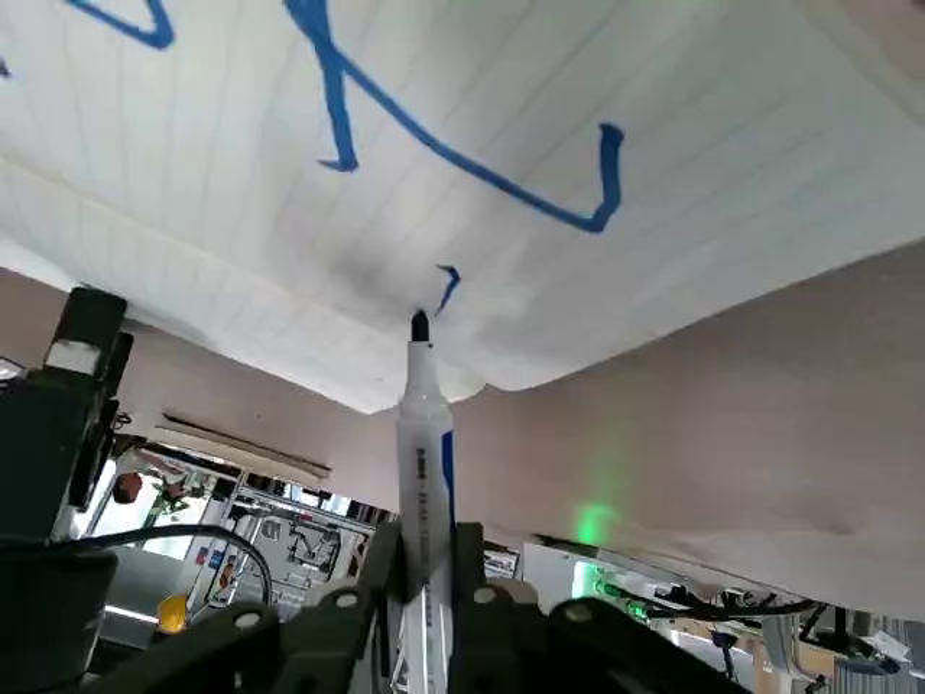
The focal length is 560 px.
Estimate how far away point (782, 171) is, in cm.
7.9
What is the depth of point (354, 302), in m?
0.161
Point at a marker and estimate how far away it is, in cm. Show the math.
Pixel: (425, 420)
Edges: (400, 503), (452, 502)
Size in pixels = √((452 − 400)² + (503 − 502)²) = 52 px
Actual size ≈ 1.3 cm
Depth = focal length × actual size / size in pixels = 560 × 1.3 / 52 = 14.0 cm
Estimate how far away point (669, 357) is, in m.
0.154
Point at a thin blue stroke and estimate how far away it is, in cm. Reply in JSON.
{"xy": [307, 22], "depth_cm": 7.6}
